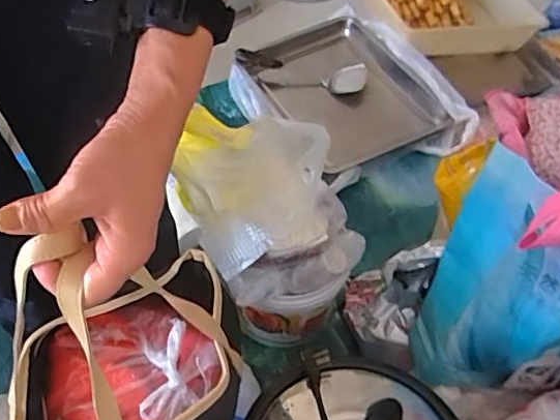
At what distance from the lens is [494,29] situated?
5.354 feet

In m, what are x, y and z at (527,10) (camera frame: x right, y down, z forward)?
(0.590, -0.478, 1.533)

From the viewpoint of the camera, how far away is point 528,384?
0.768 meters

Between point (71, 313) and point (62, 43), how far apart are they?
292mm

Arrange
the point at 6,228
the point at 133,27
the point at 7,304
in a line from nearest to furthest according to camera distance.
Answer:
the point at 6,228 → the point at 133,27 → the point at 7,304

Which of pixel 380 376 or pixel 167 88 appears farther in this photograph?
pixel 380 376

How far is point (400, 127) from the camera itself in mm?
1375

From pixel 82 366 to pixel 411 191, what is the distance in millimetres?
831

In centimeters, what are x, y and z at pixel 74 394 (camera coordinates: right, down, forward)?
(-22.0, 19.7, 57.9)

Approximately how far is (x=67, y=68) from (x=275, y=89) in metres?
0.926

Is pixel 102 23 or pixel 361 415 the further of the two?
pixel 361 415

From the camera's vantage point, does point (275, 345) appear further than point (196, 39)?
Yes

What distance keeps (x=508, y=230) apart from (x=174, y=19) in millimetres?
510

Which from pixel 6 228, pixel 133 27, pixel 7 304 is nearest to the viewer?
pixel 6 228

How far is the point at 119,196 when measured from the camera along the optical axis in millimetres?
328

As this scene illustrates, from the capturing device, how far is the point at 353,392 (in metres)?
0.731

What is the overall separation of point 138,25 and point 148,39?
0.016 m

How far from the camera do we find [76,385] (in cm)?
58.3

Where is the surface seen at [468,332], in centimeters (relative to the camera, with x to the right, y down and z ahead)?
(23.6, 15.7, 75.7)

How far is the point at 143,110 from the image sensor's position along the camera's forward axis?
340 millimetres

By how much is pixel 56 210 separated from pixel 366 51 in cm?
125.6

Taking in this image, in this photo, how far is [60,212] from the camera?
0.326 metres

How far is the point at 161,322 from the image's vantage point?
64.2 cm
